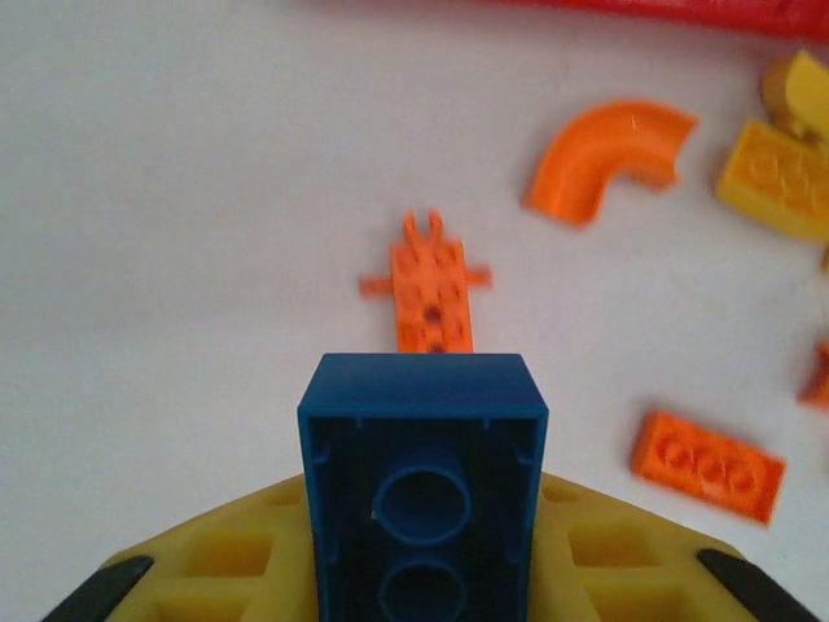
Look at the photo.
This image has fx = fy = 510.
(1) In the image, to move the studded blue lego near (424, 443) to the orange arch, is the direction down or up?
Solution: Up
(2) Is the width of the orange lego near (694, 460) under 20 mm?
Solution: No
(3) Destination is the orange arch. Moving the studded blue lego near (424, 443) there: closer to the camera or farther from the camera?
Solution: Farther
(4) In the picture, is the orange lego near (694, 460) further left or further right than the studded blue lego near (424, 443)?
Solution: Right
(5) Tell me whether the orange lego near (694, 460) needs to go down or up in the image to reach the orange arch.
Solution: Up
(6) Taking the orange lego near (694, 460) as the reference, is the studded blue lego near (424, 443) closer or farther from the camera's point of view?
Solution: Closer
